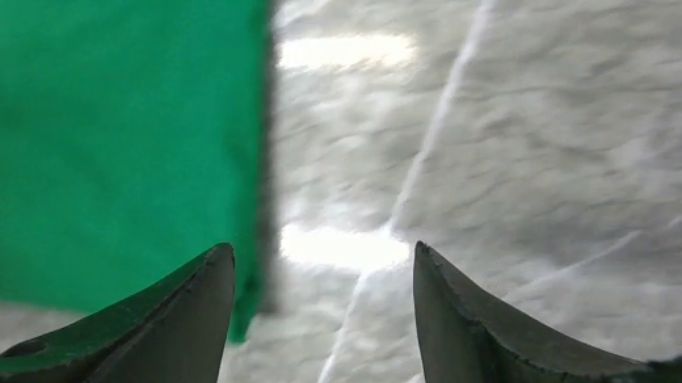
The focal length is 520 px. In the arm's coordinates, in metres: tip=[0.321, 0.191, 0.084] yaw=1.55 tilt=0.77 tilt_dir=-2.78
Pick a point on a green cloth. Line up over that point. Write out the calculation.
Green cloth: pixel (88, 15)
Going straight down, the gripper lands at: (388, 209)
Gap right in the picture ≈ -0.143 m
Gap up in the picture ≈ 0.085 m
Picture right, in the arm's axes = (cos(yaw), sin(yaw)) = (cos(1.55), sin(1.55)) = (0.021, 1.000)
Picture up, in the arm's axes = (-sin(yaw), cos(yaw)) = (-1.000, 0.021)
Move = gap right * picture right + gap up * picture up = -0.143 * (0.021, 1.000) + 0.085 * (-1.000, 0.021) = (-0.088, -0.141) m
New position = tip + move = (0.321, 0.191) + (-0.088, -0.141) = (0.233, 0.050) m
Distance to move = sqrt((-0.088)^2 + (-0.141)^2) = 0.166 m
Lined up to begin with (within 0.02 m)? 0.166 >= 0.02, so no
